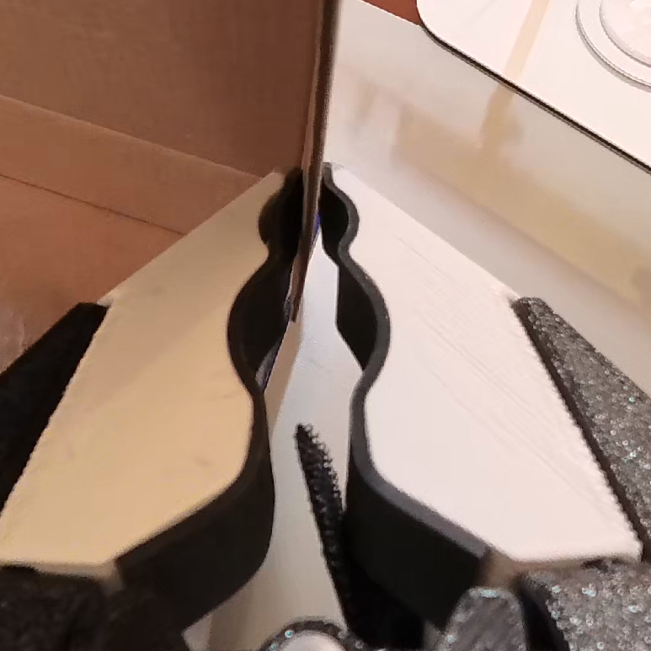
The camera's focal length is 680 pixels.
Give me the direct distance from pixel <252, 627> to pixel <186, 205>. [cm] 14.4 centimetres
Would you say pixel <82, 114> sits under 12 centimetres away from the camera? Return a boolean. false
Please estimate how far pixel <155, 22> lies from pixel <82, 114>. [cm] 6.3 centimetres
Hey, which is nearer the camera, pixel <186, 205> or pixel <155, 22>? pixel <155, 22>
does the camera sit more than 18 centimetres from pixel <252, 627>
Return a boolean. true
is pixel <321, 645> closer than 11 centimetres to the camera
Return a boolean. true
